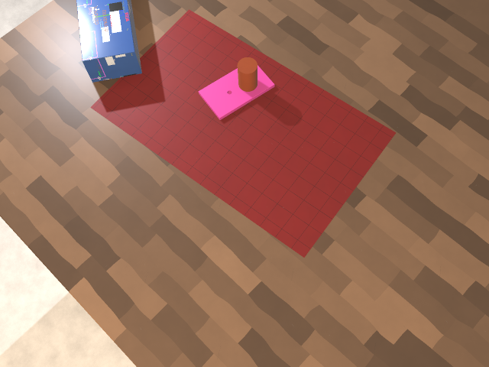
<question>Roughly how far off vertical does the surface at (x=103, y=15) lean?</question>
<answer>roughly 90°</answer>
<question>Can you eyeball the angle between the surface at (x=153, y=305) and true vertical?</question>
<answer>roughly 90°</answer>
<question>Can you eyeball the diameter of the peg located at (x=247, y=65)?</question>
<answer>roughly 37 mm</answer>
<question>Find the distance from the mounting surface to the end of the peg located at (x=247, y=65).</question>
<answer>roughly 59 mm</answer>
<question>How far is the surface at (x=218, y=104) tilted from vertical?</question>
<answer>roughly 90°</answer>
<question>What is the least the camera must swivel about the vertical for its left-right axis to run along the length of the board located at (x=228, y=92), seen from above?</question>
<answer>roughly 35°</answer>
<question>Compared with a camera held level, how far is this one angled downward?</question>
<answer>roughly 66°</answer>
